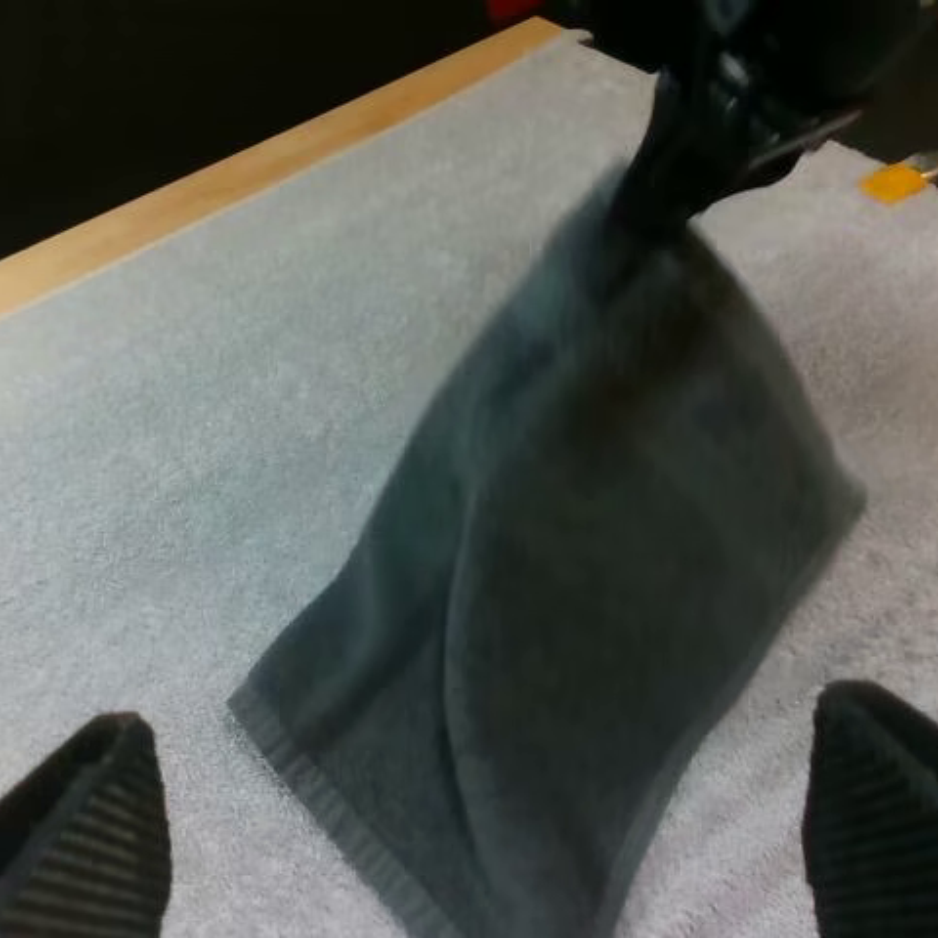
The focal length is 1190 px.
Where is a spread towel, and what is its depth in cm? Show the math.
Pixel: (600, 550)
Edge pixels: (393, 471), (734, 700)
Size in pixels = sqrt((734 - 393)^2 + (700 - 471)^2) = 411 px
Physical size: about 18.4 cm
Distance = focal length * physical size / size in pixels = 1190 * 18.4 / 411 = 53.3 cm
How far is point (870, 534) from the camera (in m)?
0.524
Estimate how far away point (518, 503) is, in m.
0.515
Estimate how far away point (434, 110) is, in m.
0.798
